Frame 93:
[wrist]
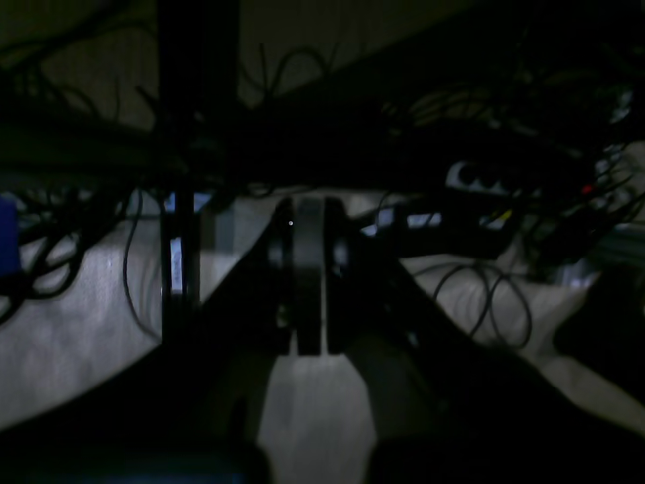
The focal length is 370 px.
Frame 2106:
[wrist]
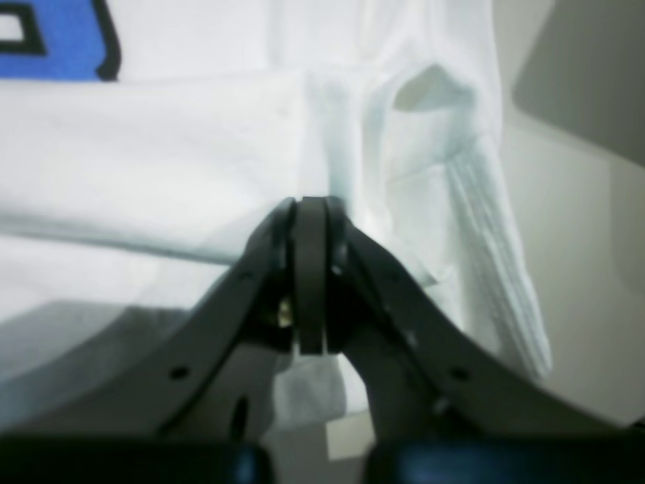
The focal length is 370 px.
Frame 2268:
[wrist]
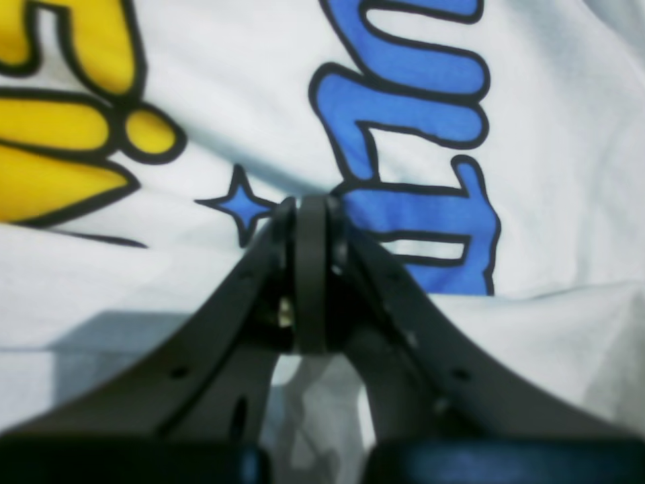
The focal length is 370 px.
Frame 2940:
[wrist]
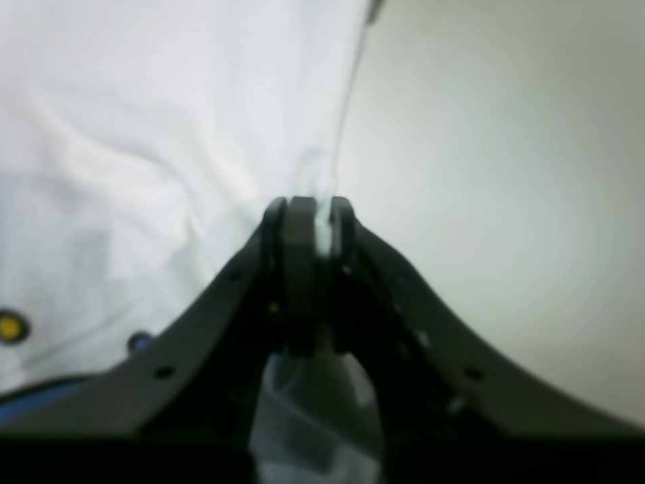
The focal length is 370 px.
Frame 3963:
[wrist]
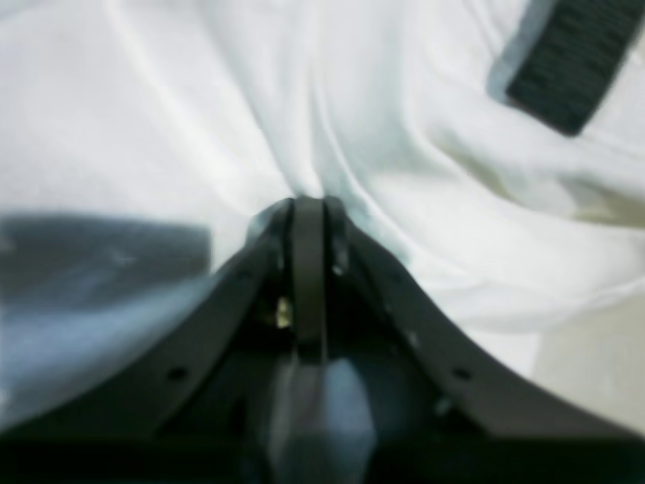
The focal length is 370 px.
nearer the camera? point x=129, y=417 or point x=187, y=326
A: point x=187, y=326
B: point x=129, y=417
B: point x=129, y=417

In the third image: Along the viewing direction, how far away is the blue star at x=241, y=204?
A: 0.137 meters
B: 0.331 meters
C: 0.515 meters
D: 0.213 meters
A: 0.137 meters

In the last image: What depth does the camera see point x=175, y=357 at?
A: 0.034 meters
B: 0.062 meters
B: 0.062 meters

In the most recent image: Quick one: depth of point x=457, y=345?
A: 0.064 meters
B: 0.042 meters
A: 0.064 meters

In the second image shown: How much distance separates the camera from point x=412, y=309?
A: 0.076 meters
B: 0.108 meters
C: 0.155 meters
A: 0.076 meters

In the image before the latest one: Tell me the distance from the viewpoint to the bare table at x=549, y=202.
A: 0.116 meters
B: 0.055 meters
A: 0.116 meters

